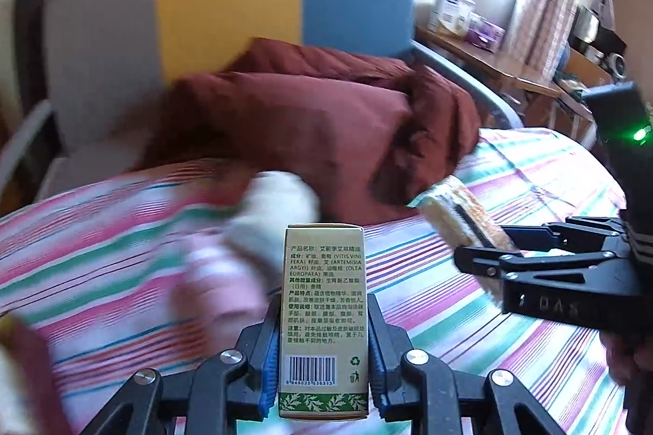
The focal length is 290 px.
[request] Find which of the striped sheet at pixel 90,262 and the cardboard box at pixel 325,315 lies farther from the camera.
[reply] The striped sheet
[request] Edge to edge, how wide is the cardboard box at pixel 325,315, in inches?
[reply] 1.2 in
